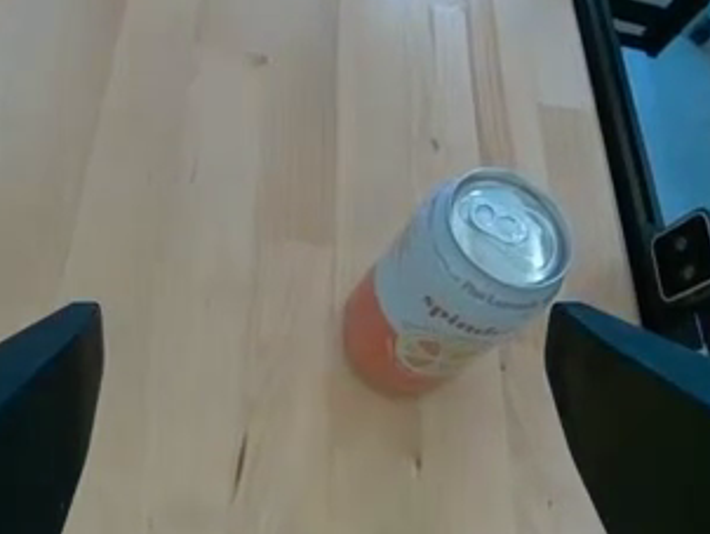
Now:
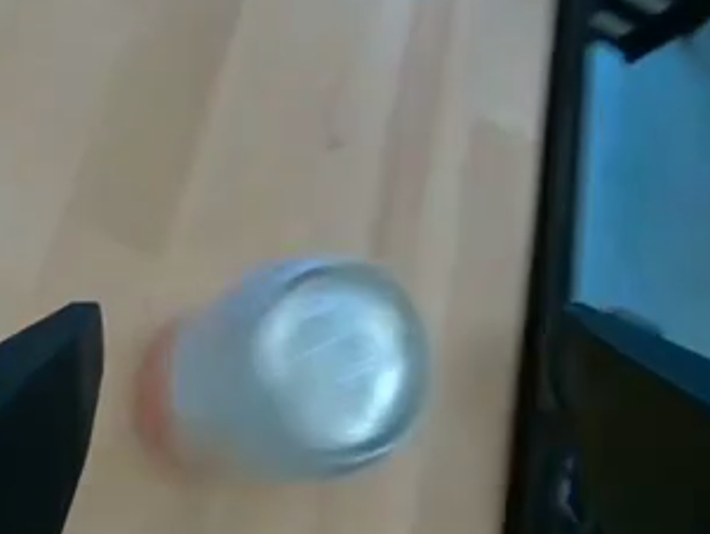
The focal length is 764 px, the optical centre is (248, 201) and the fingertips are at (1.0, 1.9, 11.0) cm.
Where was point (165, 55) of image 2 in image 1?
[292, 107]
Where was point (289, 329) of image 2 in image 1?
[463, 221]
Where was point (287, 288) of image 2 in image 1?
[452, 198]
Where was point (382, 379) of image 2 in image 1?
[535, 242]
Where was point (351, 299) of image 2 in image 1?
[496, 192]
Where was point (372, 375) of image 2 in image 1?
[528, 240]
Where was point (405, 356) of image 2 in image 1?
[546, 225]
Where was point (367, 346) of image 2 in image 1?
[518, 223]
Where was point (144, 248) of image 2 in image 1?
[318, 242]
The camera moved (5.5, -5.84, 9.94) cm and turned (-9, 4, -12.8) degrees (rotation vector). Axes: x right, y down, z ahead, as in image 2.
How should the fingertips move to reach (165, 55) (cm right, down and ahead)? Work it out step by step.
Match in image 1: (292, 107)
Lens distortion: small
With the camera's turn undone = (292, 107) rotated by (9, -4, 12.8) degrees = (273, -10)
Disparity in x = 273 - 165 = 108 px
Pixels from centre = 273 - 248 = 25 px
Depth = (focal length · move right - pixels from centre · move ahead) / disparity = (764 · 5.5 - 25 · 9.94) / 108 = (4202 - 248.5) / 108 = 3953.5 / 108 = 36.6 cm
Right of the camera = (x - centre x) · depth / focal length = (165 - 248) · 36.6 / 764 = -4.0 cm
Down from the camera = (y - centre y) · depth / focal length = (55 - 201) · 36.6 / 764 = -7.0 cm
Offset = (right, down, depth) - fingertips = (-4.0, -7.0, 36.6) - (1.0, 1.9, 11.0) = (-5.0, -8.9, 25.6) cm
Between the fingers? no
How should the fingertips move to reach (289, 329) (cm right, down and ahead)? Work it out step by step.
Match in image 1: (463, 221)
Lens distortion: small
With the camera's turn undone = (463, 221) rotated by (9, -4, 12.8) degrees = (411, 143)
Disparity in y = 143 - 329 = -186 px
Pixels from centre = 143 - 201 = -58 px
Depth = (focal length · move down - pixels from centre · move ahead) / disparity = (764 · (-5.84) - (-58) · 9.94) / (-186) = (-4461.76 - (-576.52)) / (-186) = -3885.24 / (-186) = 20.9 cm
Right of the camera = (x - centre x) · depth / focal length = (289 - 248) · 20.9 / 764 = 1.1 cm
Down from the camera = (y - centre y) · depth / focal length = (329 - 201) · 20.9 / 764 = 3.5 cm
Offset = (right, down, depth) - fingertips = (1.1, 3.5, 20.9) - (1.0, 1.9, 11.0) = (0.1, 1.6, 9.9) cm
Between the fingers? no
